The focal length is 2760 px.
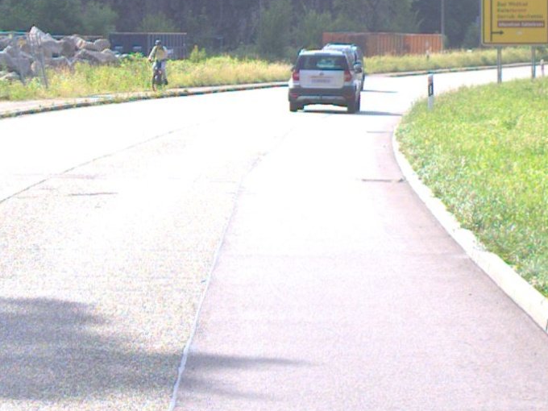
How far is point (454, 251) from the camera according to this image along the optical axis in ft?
69.5

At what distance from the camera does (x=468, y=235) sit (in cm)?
2324

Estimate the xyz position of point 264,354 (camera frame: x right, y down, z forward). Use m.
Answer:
(-0.05, 0.75, 14.06)

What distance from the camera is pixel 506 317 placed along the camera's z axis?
1606 centimetres

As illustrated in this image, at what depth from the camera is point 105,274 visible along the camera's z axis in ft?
61.7

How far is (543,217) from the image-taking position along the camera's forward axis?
22.5 meters

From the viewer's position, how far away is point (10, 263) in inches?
765

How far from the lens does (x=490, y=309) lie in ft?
54.3

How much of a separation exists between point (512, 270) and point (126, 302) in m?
3.31

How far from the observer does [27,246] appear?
21.2 m

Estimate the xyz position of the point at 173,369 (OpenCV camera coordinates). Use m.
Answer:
(-0.49, 0.79, 13.40)

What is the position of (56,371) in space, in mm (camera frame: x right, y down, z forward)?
(-1037, 784, 13200)

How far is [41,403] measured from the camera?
12093mm
